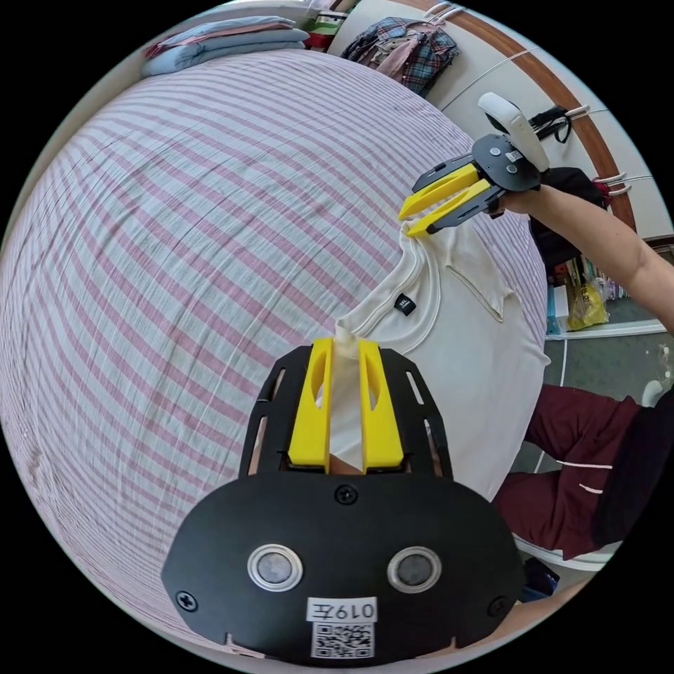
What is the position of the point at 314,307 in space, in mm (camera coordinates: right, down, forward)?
(-34, -46, 264)

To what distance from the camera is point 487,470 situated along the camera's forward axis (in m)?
0.420

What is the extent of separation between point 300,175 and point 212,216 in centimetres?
15.8

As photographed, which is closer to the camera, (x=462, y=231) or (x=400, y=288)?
(x=400, y=288)

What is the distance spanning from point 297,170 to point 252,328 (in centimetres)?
27.1

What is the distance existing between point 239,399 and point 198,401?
0.189 feet

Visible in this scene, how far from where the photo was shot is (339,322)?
27.5 centimetres

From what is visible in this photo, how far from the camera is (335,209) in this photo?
0.277 meters

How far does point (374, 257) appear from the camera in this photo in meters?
0.298

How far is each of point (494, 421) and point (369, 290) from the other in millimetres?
499

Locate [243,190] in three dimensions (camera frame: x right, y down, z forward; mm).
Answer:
(-145, -227, 224)

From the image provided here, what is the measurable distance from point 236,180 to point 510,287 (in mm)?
740

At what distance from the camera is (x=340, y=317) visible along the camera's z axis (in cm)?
27.7

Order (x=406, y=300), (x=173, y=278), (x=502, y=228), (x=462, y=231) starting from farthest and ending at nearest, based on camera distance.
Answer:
(x=502, y=228) > (x=462, y=231) > (x=406, y=300) > (x=173, y=278)

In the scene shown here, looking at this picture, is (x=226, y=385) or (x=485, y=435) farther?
(x=485, y=435)

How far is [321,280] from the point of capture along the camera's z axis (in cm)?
26.7

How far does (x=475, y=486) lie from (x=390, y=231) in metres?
0.711

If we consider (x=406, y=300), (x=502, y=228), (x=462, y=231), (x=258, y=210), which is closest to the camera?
(x=258, y=210)

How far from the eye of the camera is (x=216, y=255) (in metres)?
0.217

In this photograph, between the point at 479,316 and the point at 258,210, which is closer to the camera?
the point at 258,210

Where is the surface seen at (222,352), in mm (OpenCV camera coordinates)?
(-149, 13, 225)

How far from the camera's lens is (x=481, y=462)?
1.324 ft

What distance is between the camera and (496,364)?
41.5 cm
